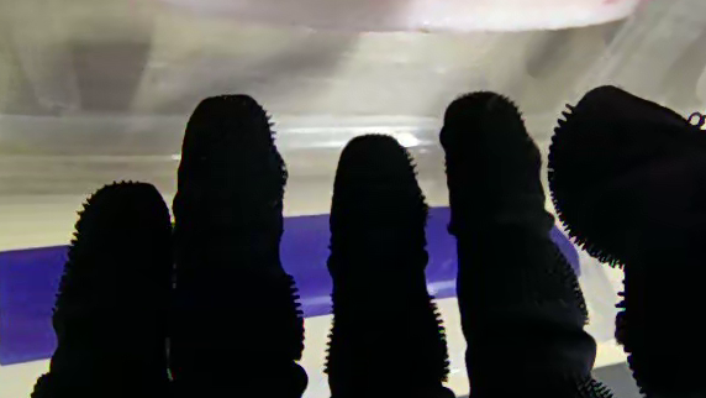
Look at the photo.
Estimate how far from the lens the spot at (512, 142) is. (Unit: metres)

0.119 meters

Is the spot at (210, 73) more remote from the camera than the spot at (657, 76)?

no

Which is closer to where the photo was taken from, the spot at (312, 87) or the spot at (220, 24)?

the spot at (220, 24)

